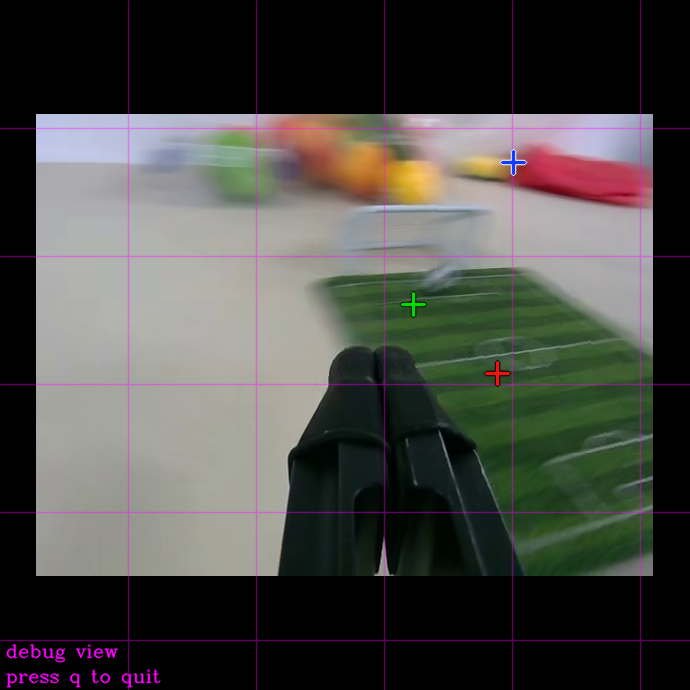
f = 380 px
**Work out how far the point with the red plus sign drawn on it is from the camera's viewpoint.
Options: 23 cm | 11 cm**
23 cm

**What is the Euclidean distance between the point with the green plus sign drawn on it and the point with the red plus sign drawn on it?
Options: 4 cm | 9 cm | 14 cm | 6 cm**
9 cm

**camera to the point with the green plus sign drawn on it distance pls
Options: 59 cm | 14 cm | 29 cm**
29 cm

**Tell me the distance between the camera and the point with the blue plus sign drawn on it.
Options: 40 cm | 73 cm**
73 cm

